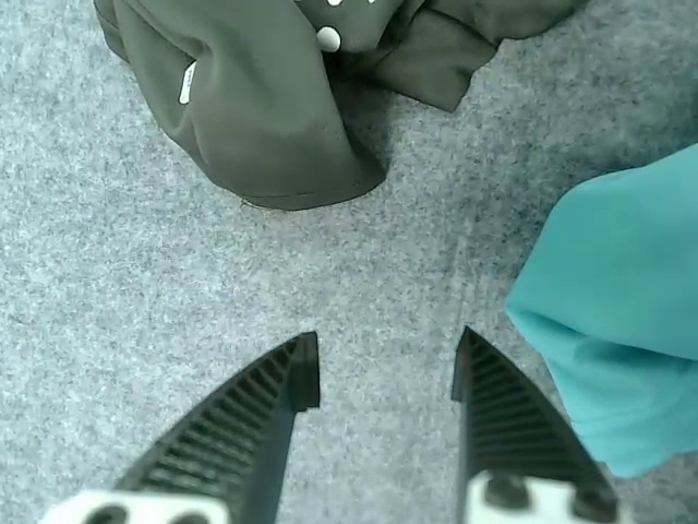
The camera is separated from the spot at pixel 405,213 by 21.6 centimetres.
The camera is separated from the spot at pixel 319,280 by 22.5 centimetres.
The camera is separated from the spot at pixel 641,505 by 20.4 centimetres.
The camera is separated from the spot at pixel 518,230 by 20.7 centimetres.
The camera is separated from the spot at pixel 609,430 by 17.9 centimetres.
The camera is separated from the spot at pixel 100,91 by 24.0 centimetres.
